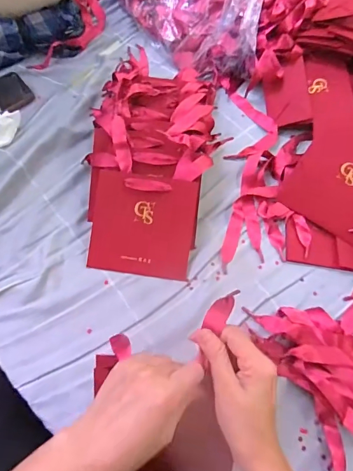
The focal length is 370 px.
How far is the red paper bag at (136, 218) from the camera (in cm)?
51.3
